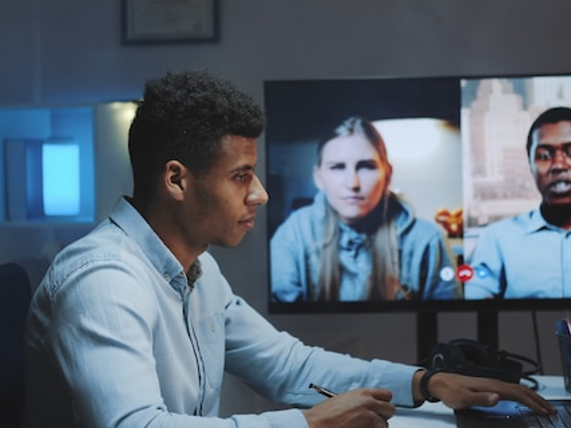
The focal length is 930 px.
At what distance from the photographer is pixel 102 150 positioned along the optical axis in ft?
10.3

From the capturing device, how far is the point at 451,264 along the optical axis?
8.17 ft

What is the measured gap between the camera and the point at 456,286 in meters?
2.49

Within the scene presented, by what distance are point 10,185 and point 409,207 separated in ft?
4.71

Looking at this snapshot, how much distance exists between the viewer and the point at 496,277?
2482 mm

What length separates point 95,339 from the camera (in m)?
1.20

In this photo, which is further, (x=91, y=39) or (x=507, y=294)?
(x=91, y=39)

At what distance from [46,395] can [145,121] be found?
44 centimetres

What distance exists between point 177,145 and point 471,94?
50.3 inches

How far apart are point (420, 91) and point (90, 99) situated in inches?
54.9

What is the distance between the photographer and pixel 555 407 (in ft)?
5.37

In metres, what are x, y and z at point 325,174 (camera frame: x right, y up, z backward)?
(0.11, 0.11, -2.52)

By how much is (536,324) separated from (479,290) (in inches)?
27.8

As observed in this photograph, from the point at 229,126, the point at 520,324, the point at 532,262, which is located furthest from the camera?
the point at 520,324

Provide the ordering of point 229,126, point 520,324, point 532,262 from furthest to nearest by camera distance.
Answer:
point 520,324 > point 532,262 > point 229,126

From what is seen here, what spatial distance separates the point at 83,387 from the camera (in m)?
1.19

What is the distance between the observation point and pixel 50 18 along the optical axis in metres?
3.43

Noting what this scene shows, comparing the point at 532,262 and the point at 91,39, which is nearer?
the point at 532,262

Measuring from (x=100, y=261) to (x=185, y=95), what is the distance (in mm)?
304

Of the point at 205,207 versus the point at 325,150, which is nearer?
the point at 205,207

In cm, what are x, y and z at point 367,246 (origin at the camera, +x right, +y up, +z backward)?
(22, -9, -250)

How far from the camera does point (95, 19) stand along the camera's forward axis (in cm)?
339

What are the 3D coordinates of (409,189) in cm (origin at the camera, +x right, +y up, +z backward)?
(34, 7, -250)
